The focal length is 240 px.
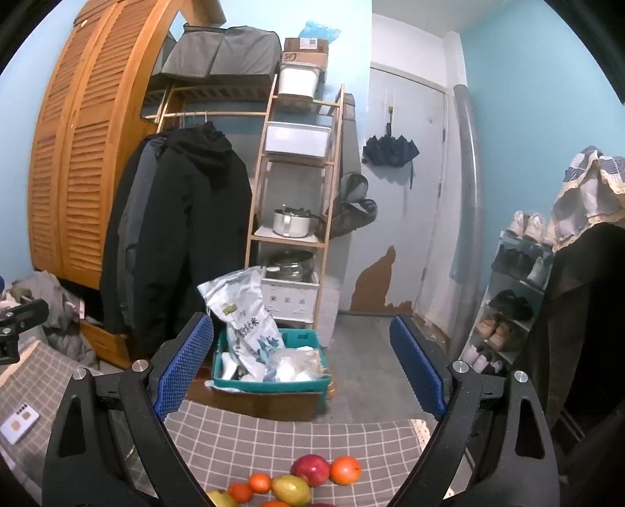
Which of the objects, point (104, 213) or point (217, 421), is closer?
point (217, 421)

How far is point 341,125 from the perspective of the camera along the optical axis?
2.850 ft

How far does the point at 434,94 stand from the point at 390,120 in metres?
0.553

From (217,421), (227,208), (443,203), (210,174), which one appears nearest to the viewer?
(217,421)

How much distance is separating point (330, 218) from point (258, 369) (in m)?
0.578

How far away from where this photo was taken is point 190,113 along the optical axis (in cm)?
80.3

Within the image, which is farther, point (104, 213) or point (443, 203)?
point (443, 203)

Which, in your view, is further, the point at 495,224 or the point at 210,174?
the point at 495,224

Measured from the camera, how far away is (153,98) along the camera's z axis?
0.797m

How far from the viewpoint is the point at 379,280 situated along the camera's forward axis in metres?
1.800

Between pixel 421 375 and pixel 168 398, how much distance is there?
0.093 meters

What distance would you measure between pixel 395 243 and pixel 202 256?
1.448 meters

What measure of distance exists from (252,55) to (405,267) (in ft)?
5.681

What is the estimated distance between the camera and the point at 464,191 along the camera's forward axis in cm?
137.3

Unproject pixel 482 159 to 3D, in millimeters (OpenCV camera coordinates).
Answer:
(1194, -621, 1183)

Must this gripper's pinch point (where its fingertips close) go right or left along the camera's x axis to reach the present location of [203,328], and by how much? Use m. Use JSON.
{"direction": "left", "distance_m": 0.047}

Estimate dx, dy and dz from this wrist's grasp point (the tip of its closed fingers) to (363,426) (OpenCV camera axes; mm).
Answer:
(142, 369, 312)

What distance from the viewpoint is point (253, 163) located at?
3.602 feet

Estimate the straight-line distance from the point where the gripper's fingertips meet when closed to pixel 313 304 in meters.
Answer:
0.793

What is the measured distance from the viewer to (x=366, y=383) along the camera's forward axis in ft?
3.573

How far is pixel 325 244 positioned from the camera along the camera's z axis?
893 millimetres

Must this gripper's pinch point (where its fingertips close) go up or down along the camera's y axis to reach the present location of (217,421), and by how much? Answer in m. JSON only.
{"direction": "down", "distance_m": 0.339}

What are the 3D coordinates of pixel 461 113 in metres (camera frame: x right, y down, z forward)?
(1.166, -1.021, 1.261)

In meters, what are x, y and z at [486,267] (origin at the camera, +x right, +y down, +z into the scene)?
(1.144, 0.092, 1.182)

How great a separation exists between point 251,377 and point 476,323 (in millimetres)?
1074

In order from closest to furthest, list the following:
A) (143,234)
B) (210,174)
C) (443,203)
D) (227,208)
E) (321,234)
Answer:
1. (143,234)
2. (210,174)
3. (227,208)
4. (321,234)
5. (443,203)

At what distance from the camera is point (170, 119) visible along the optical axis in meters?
0.832
